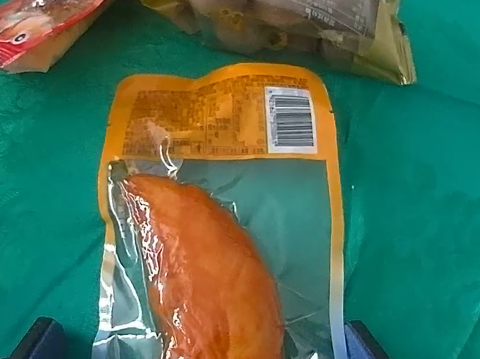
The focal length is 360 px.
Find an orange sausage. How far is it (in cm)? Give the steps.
Position in the image: (217, 306)
Edge pixels: (163, 342), (284, 331)
Apparent size = √((284 − 163)² + (342 − 331)²) = 121 px
Physical size ≈ 3.4 cm
Depth = focal length × physical size / apparent size = 360 × 3.4 / 121 = 10.1 cm
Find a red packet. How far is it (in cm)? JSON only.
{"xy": [47, 7], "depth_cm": 13.3}
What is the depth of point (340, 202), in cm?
12.2
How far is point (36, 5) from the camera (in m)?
0.137
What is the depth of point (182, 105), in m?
0.140
